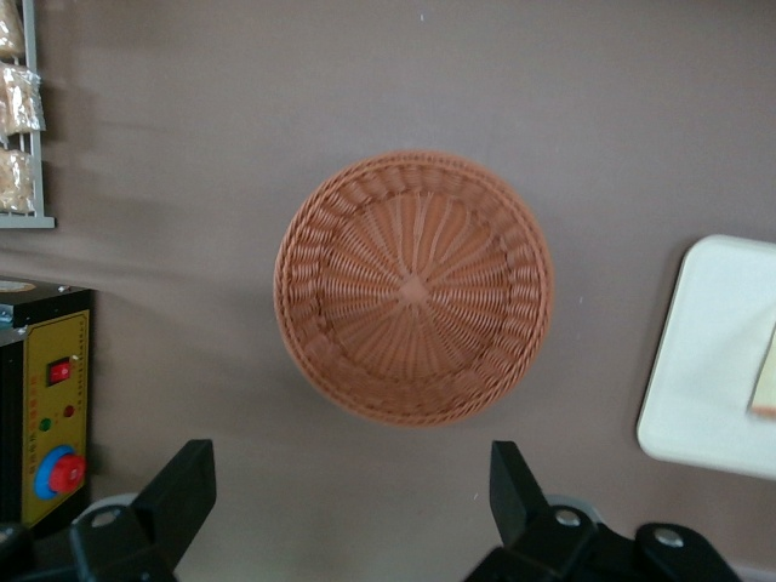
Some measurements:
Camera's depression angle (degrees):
81
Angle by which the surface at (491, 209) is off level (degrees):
58
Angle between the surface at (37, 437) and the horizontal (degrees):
89
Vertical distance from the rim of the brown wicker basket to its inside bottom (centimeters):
4
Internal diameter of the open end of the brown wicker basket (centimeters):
27
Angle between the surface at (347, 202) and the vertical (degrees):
36
